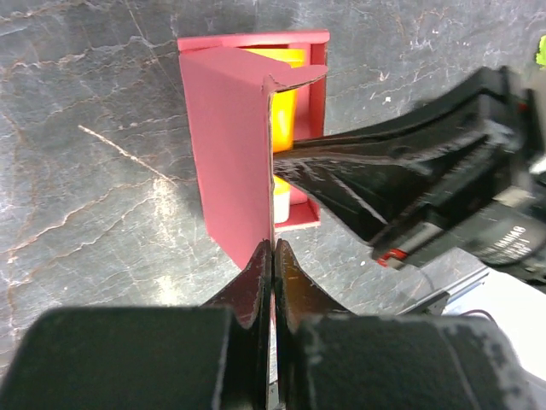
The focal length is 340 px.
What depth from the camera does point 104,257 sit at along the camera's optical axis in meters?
0.220

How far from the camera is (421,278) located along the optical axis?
0.560 meters

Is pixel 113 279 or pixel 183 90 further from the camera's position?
pixel 113 279

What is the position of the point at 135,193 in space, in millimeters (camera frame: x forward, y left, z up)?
(213, 91, 8)

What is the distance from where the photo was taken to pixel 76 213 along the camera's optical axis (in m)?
0.197

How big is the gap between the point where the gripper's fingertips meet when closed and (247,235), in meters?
0.037

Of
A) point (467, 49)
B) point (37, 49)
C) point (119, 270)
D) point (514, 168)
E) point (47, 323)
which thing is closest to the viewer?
point (47, 323)

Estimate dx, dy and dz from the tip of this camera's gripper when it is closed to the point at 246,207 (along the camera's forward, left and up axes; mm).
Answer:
(22, 14, 18)

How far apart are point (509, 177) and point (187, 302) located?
243 millimetres

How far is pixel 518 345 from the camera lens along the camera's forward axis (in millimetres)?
747

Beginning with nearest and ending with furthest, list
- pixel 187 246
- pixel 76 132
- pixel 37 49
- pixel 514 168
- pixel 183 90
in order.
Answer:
pixel 514 168
pixel 37 49
pixel 76 132
pixel 183 90
pixel 187 246

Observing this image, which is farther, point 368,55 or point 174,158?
point 368,55

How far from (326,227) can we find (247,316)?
0.279 meters

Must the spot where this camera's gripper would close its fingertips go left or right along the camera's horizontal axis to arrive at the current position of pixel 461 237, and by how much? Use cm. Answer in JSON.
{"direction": "right", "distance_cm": 8.9}

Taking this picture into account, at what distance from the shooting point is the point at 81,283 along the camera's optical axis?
21.8cm

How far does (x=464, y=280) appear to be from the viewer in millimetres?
712

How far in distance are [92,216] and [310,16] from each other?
7.68 inches

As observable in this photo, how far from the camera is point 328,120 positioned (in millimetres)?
282

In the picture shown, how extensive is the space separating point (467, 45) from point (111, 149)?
1.183ft

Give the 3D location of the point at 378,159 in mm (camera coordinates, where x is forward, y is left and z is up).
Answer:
(164, -49, 23)

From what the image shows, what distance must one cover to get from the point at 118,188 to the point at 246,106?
0.377 ft

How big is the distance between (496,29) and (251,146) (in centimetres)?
38.0

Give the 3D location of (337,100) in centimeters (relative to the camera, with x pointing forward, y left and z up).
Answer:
(27.7, -4.9, 8.7)

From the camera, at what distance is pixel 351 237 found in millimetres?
380

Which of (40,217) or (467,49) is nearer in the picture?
(40,217)

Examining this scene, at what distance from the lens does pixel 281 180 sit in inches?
8.84

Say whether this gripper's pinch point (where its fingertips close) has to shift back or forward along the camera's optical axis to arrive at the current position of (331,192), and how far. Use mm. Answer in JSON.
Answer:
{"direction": "forward", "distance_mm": 54}
